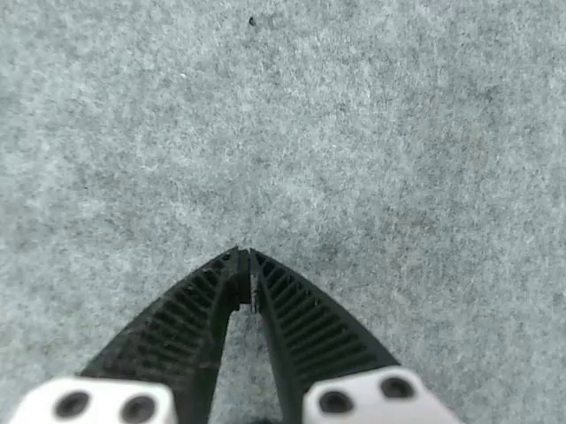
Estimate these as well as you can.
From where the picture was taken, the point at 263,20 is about 14.5 centimeters away.
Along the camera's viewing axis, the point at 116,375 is 8.0 centimeters out.
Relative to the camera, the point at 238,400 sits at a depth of 14.2 centimeters.
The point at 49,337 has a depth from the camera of 13.4 centimeters.
